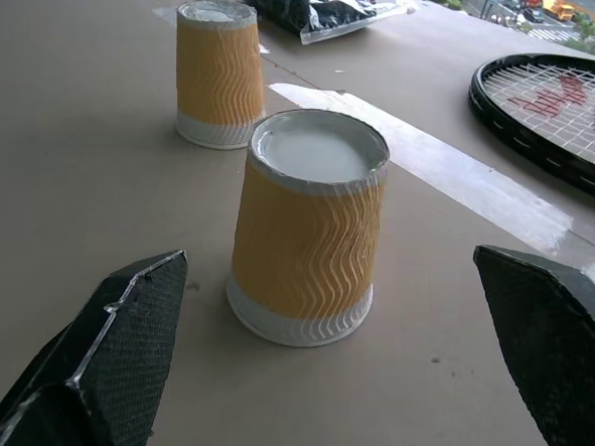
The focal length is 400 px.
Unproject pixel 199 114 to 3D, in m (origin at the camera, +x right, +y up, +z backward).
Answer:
(-0.064, 0.071, -0.258)

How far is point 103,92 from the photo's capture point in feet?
1.06

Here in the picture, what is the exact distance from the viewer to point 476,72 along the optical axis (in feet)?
1.18

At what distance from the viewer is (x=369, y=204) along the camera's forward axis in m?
0.14

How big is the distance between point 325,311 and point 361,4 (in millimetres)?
406

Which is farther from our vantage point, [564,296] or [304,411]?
[304,411]

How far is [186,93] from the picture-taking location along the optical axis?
25.5 centimetres

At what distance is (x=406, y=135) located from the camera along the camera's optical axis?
30.8cm

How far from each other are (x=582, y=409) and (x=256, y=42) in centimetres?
24.7

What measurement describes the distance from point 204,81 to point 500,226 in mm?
200

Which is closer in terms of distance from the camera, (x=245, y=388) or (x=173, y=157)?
(x=245, y=388)

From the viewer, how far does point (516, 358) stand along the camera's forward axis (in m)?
0.08

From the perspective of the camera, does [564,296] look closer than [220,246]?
Yes

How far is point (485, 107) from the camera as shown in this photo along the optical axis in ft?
1.04

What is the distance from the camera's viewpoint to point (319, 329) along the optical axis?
6.51 inches

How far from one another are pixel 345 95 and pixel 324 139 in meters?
0.21

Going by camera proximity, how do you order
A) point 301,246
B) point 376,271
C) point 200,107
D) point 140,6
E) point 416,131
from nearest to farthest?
point 301,246 → point 376,271 → point 200,107 → point 416,131 → point 140,6

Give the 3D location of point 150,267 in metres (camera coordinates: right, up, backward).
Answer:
(-0.030, -0.009, -0.081)

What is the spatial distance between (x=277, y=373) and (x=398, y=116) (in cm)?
24.4

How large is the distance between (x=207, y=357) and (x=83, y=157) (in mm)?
172

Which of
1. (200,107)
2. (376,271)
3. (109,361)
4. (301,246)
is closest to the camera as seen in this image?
(109,361)

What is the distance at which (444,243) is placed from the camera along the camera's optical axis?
0.22m

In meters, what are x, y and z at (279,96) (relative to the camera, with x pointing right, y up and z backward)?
(-0.015, 0.107, -0.333)
